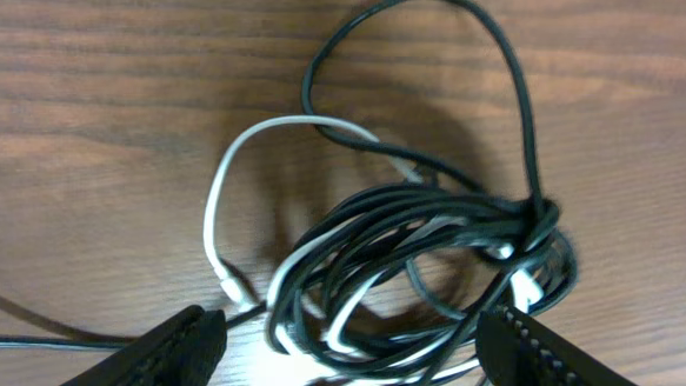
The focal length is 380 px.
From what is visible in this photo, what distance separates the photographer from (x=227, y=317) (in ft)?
0.604

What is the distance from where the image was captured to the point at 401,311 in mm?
195

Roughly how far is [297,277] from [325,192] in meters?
0.067

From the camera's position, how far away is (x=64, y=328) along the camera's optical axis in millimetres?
175

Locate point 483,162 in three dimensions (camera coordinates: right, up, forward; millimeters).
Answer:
(75, 16, 202)

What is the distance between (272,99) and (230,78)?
22mm

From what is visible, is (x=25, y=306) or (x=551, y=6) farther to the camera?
(x=551, y=6)

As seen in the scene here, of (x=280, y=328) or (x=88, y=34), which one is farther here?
(x=88, y=34)

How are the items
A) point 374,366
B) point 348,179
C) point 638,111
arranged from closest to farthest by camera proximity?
point 374,366, point 348,179, point 638,111

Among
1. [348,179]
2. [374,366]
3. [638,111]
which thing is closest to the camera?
[374,366]

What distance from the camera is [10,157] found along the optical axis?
17.3cm

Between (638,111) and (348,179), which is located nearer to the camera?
(348,179)

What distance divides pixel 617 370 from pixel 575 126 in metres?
0.141

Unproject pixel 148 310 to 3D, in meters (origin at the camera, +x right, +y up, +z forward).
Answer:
(-0.091, -0.055, 0.180)

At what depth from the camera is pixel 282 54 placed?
0.189 meters

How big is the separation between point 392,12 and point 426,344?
16.7cm

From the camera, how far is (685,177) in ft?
0.716

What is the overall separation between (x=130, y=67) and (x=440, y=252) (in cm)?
17.6

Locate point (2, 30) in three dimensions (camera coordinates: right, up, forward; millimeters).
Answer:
(-152, 73, 173)

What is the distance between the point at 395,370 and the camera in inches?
6.99

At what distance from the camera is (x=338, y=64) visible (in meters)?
0.192

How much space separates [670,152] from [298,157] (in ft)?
0.708

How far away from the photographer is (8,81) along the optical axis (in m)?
0.173
